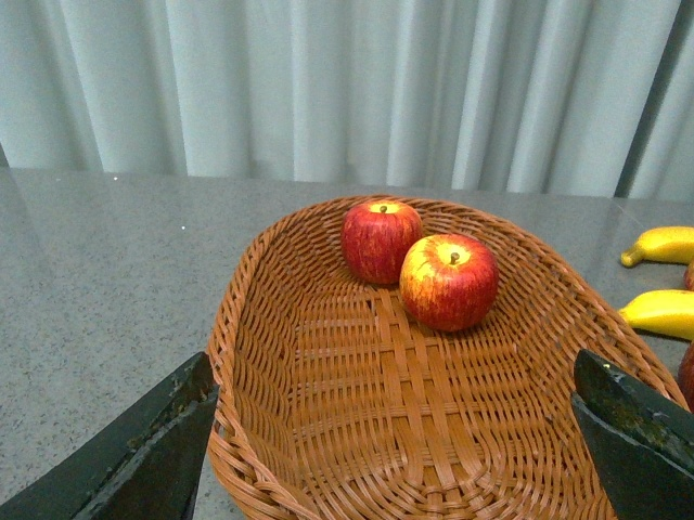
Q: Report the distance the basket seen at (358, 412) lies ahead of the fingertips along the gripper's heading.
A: 0.105 m in the pointing direction.
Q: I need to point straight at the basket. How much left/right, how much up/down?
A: Go 0.002 m left and 0.138 m down.
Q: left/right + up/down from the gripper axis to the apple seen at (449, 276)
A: Shift 0.061 m right and 0.083 m down.
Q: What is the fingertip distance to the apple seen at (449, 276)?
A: Estimated at 0.200 m.
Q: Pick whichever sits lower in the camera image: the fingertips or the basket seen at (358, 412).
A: The basket seen at (358, 412) is lower in the camera image.
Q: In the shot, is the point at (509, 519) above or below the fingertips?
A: The point at (509, 519) appears below the fingertips in the shot.
